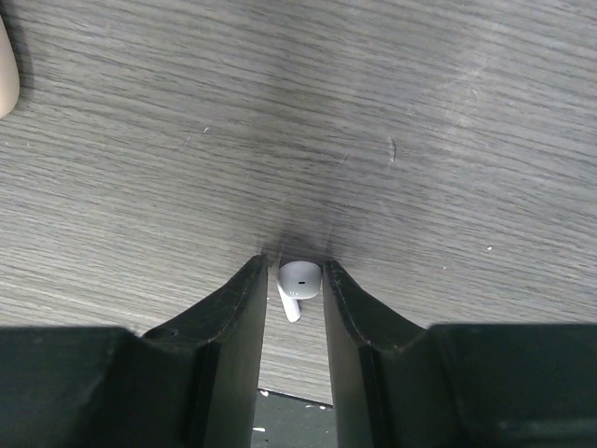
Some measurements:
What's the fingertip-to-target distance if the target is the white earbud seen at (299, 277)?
0.007 m

